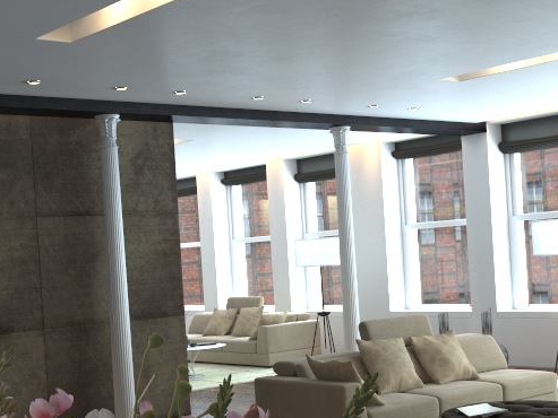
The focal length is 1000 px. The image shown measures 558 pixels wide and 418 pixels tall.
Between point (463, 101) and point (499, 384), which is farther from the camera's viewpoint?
point (463, 101)

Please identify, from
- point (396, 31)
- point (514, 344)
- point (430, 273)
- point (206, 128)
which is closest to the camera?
point (396, 31)

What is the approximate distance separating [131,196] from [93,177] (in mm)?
439

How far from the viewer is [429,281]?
44.7ft

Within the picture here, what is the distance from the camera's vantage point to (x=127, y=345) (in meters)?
9.03

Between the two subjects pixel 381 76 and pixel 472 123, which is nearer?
pixel 381 76

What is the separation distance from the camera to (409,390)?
7.94 metres

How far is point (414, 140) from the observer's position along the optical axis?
13.7 metres

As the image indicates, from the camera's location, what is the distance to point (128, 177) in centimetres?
954

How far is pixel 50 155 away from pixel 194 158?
217 inches

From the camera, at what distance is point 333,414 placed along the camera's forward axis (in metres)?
7.04

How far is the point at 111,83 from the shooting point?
814 centimetres

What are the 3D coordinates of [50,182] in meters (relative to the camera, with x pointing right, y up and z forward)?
(-2.05, 0.24, 9.01)

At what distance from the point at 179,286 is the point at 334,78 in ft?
8.74

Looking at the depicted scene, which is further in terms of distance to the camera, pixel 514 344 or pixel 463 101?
pixel 514 344

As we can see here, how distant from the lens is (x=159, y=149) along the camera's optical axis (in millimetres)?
9805

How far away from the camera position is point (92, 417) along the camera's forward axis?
674mm

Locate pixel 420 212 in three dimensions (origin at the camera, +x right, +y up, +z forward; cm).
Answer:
(193, -6, 1379)

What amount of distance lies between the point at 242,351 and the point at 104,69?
23.0 feet

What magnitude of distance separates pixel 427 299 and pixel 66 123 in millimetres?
6315

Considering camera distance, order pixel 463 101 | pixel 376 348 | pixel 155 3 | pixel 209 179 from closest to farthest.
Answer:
pixel 155 3 → pixel 376 348 → pixel 463 101 → pixel 209 179

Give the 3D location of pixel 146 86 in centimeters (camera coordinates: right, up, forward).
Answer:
(-110, 102, 839)

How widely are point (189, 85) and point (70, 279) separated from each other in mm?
2109
